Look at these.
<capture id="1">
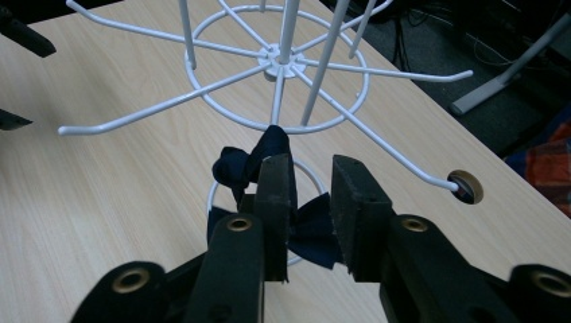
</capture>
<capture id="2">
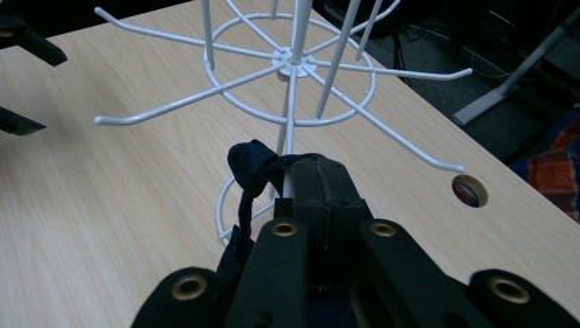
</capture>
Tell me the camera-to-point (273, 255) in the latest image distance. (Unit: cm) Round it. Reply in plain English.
That's 6 centimeters.
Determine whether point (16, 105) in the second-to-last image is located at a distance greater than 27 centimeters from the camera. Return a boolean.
True
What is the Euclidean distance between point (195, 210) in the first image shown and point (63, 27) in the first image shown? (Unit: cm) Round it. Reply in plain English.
36 centimeters or so.
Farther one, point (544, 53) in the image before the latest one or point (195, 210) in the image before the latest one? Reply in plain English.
The more distant is point (544, 53) in the image before the latest one.
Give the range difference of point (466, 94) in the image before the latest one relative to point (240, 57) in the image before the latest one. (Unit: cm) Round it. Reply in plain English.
82 centimeters, approximately.
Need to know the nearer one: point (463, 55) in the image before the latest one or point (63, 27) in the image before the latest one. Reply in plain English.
point (63, 27) in the image before the latest one
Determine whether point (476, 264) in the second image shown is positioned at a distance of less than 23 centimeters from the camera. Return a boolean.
False
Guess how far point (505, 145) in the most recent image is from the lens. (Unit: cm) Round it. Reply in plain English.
Roughly 123 centimeters.
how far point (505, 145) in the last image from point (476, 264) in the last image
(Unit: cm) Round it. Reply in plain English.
The distance is about 115 centimeters.
